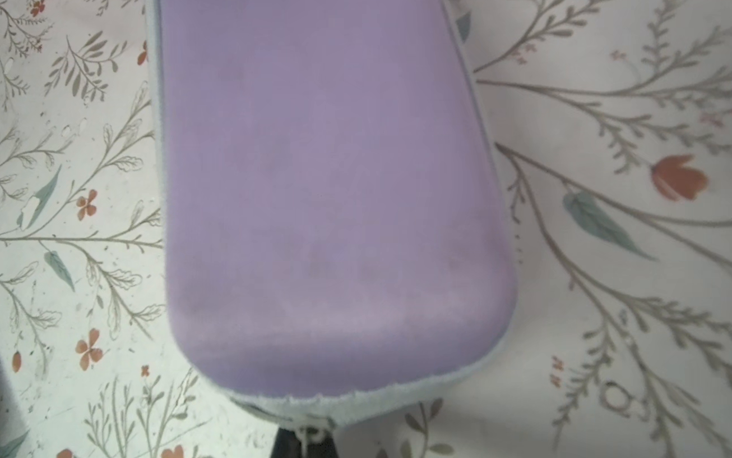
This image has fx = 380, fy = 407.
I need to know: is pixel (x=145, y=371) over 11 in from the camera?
No.
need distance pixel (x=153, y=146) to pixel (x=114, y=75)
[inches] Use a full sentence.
The distance separating pixel (x=153, y=146) and pixel (x=114, y=75) is roughly 2.3 in.
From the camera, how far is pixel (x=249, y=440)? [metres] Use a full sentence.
From the lens, pixel (x=249, y=440) is about 0.111 m away.
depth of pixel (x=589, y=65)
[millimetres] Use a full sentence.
From the viewpoint of this photo, pixel (x=589, y=65) is 124 mm away.
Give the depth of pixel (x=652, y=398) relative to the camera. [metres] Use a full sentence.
The depth of pixel (x=652, y=398) is 0.097 m.
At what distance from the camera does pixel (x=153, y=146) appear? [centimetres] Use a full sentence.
The depth of pixel (x=153, y=146) is 15.6 cm.
